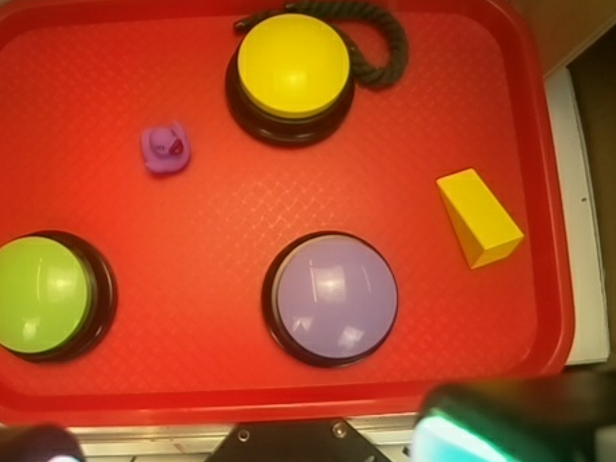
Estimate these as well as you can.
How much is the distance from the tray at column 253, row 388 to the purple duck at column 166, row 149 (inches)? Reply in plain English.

It's about 6.7 inches.

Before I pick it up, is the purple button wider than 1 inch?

yes

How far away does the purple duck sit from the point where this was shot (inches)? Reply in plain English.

11.6 inches or so.

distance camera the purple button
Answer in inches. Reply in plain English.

I'd say 10.7 inches.

